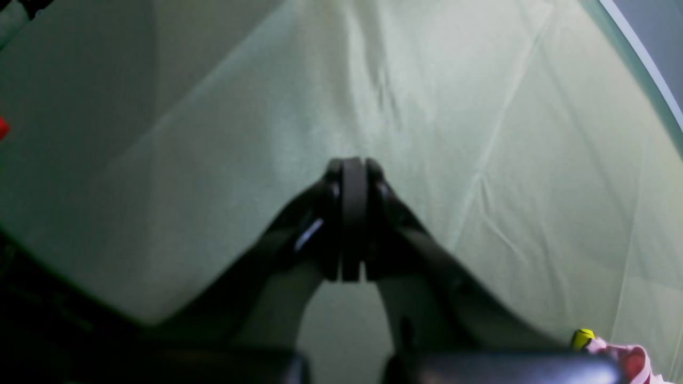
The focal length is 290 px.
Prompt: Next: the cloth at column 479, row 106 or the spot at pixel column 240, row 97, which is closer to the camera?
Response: the spot at pixel column 240, row 97

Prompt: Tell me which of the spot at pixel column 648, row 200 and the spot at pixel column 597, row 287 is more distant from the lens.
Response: the spot at pixel column 648, row 200

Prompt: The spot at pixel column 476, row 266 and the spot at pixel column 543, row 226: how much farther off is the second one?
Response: approx. 4.7 cm

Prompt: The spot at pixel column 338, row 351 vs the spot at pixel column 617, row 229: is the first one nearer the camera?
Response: yes

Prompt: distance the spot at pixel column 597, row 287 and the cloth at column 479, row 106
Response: approx. 25.2 cm

